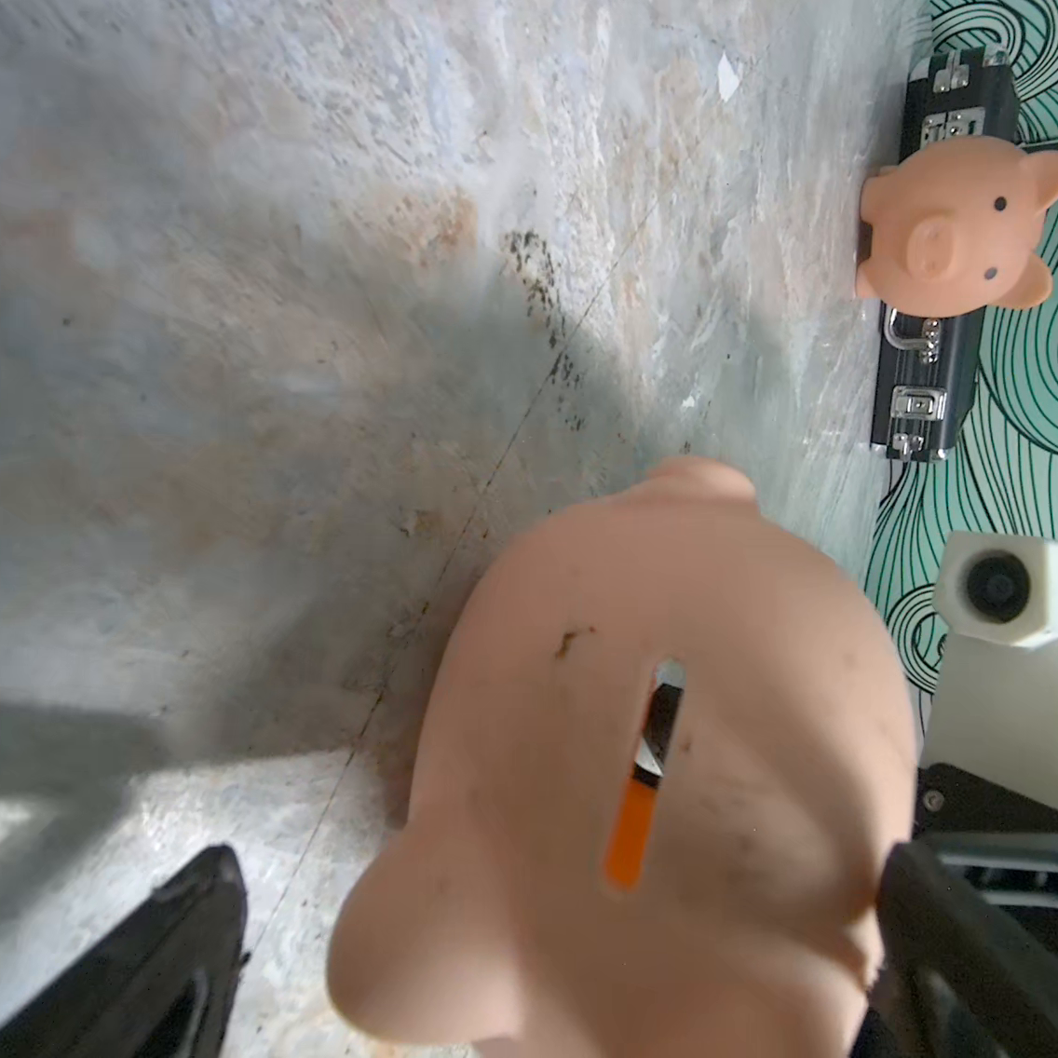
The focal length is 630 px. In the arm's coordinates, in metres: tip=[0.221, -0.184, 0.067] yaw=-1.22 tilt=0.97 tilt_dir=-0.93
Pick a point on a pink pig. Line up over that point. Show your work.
Pink pig: pixel (955, 210)
Where the gripper would land: (554, 865)
Offset right in the image ≈ 0.410 m
Offset up in the image ≈ 0.151 m
Image right, in the arm's axes = (cos(yaw), sin(yaw)) = (cos(-1.22), sin(-1.22)) = (0.344, -0.939)
Image up, in the arm's axes = (-sin(yaw), cos(yaw)) = (0.939, 0.344)
Move = offset right × image right + offset up × image up = 0.410 × (0.344, -0.939) + 0.151 × (0.939, 0.344) = (0.283, -0.333) m
Target = tip + move = (0.221, -0.184) + (0.283, -0.333) = (0.504, -0.517) m
Length of the move = √(0.283² + (-0.333)²) = 0.437 m
Lined up to begin with (within 0.02 m)? 0.437 ≥ 0.02, so no
